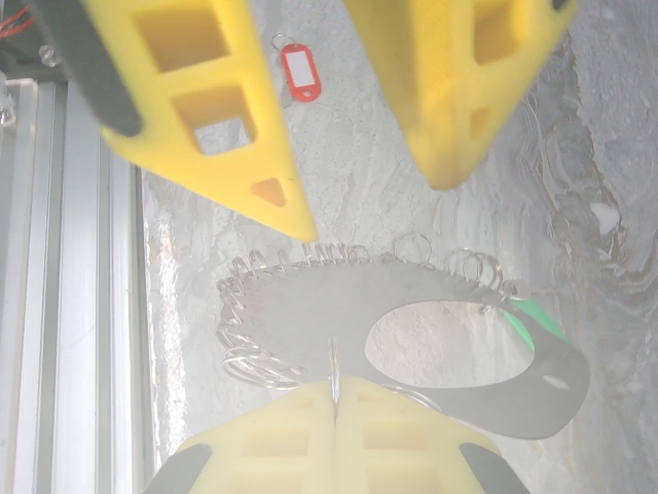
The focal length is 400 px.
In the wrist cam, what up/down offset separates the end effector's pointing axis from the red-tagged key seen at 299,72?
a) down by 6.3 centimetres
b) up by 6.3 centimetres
b) up by 6.3 centimetres
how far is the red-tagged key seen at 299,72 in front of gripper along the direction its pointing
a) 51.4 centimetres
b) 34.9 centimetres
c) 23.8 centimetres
c) 23.8 centimetres
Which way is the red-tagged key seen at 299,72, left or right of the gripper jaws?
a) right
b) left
b) left
